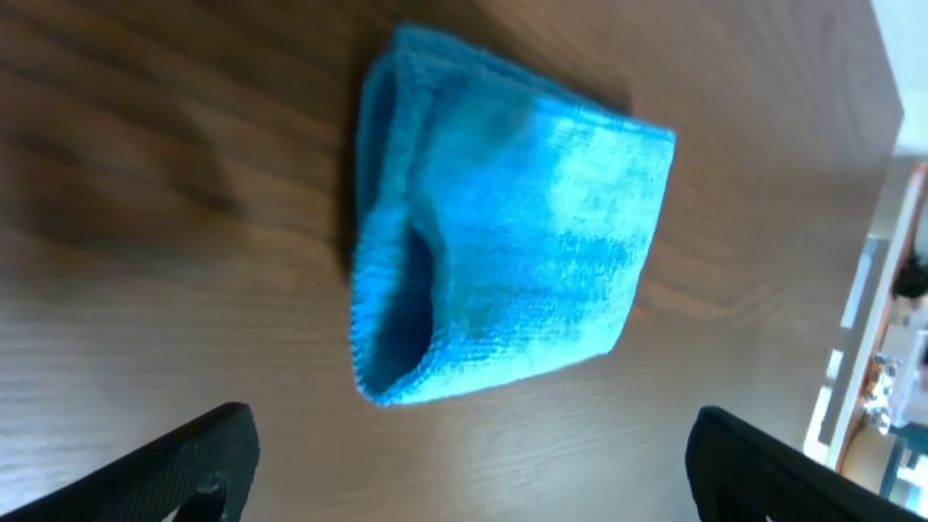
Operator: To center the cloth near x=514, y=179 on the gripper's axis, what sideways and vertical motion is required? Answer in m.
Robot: Right by 0.015m, then up by 0.032m
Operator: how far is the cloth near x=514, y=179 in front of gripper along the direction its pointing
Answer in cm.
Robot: 6.9cm
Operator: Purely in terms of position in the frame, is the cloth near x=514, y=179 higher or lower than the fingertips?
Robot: Higher
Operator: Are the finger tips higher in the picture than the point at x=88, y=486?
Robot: Yes
